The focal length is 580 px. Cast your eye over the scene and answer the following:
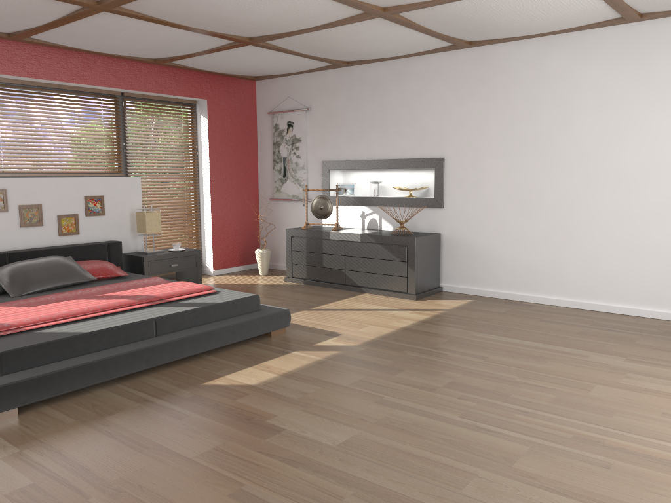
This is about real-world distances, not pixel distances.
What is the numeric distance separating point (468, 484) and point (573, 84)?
3.96 m

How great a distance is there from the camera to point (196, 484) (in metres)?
2.27

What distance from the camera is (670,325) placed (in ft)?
15.0

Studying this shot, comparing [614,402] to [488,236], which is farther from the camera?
[488,236]

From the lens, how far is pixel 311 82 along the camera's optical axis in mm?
6850

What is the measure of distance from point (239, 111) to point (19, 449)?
5.35 m

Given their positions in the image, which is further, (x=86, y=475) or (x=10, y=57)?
(x=10, y=57)

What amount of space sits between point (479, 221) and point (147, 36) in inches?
135

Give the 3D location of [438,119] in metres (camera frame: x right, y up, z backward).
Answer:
(1.04, 1.34, -5.88)

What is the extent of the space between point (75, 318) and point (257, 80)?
4331mm

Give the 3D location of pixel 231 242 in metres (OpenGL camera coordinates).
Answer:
(-1.30, 0.12, -7.30)

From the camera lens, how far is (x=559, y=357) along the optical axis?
382 centimetres

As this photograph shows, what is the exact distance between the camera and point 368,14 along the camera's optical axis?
427cm

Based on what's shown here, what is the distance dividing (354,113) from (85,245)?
315 centimetres

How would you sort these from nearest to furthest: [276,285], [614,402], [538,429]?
[538,429]
[614,402]
[276,285]

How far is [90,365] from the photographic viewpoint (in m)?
3.21

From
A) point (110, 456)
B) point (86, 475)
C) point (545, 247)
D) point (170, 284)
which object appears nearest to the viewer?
point (86, 475)

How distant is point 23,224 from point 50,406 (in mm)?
2728

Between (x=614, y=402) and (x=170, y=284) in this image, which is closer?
(x=614, y=402)

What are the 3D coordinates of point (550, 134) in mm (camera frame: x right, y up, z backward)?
(1927, 1047, -5202)

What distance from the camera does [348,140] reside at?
6606 millimetres

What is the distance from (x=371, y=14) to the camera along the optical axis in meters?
4.23

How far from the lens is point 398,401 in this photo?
309 centimetres
